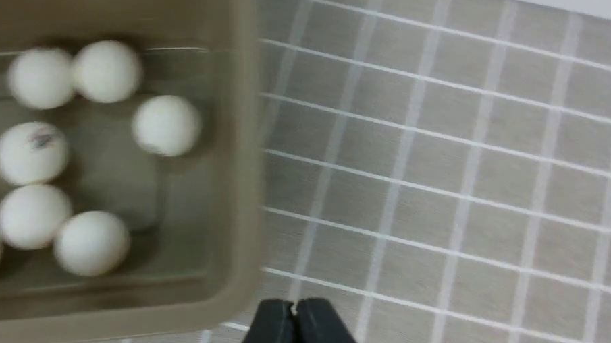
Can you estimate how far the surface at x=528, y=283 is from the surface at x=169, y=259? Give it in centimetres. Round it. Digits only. 24
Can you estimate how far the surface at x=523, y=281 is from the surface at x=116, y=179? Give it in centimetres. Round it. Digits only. 28
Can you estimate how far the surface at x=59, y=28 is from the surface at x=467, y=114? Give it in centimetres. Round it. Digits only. 29
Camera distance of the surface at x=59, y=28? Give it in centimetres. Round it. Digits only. 42
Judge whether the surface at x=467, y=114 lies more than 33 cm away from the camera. yep
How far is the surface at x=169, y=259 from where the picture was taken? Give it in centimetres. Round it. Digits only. 40
